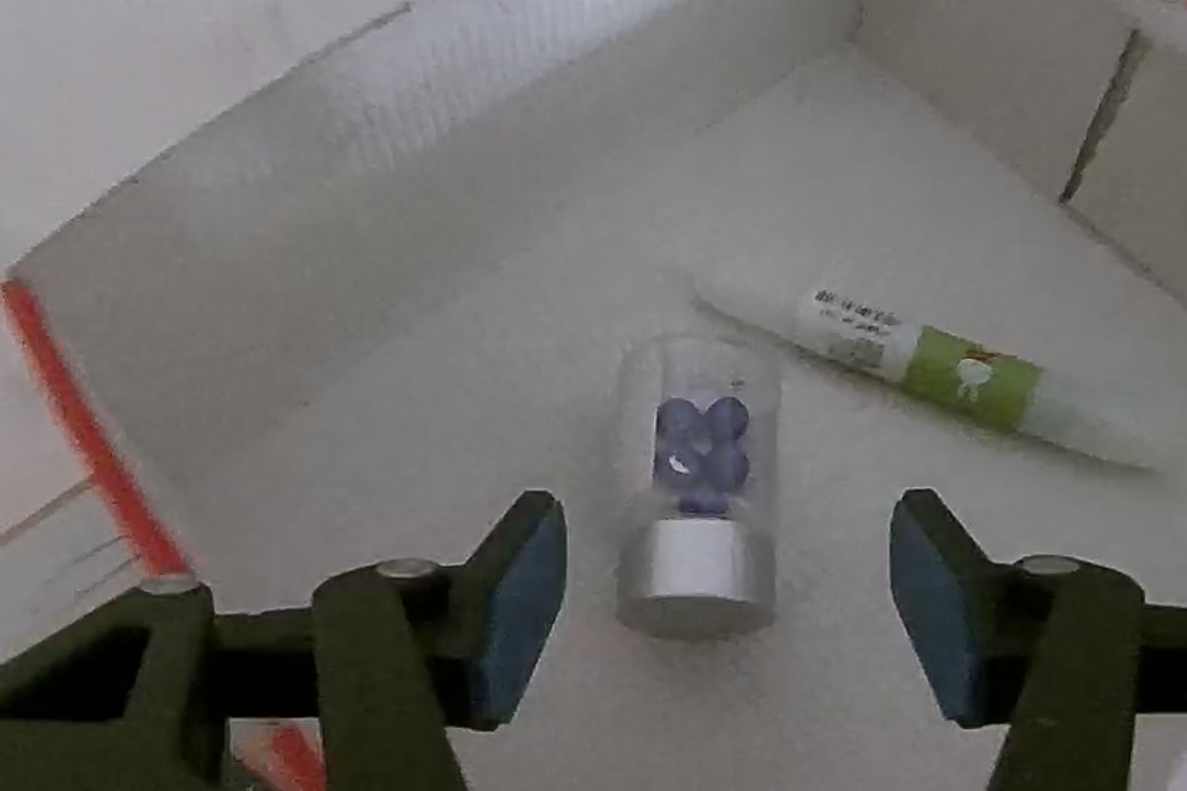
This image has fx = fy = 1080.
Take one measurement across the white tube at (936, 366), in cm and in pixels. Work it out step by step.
True size ≈ 14.3 cm
Endpoints: (698, 279), (1159, 448)
Size in pixels = √((1159 - 698)² + (448 - 279)²) = 491 px
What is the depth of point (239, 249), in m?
0.231
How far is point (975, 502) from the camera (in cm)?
28.0
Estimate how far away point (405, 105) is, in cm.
24.6
